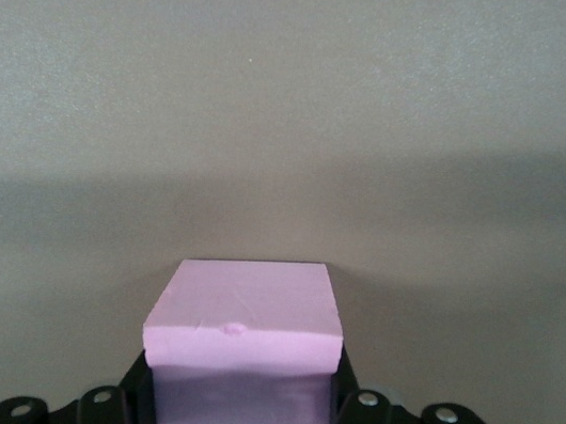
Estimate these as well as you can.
Give me the range from the camera to the purple block at column 241, row 356.
Around 12.5 cm.
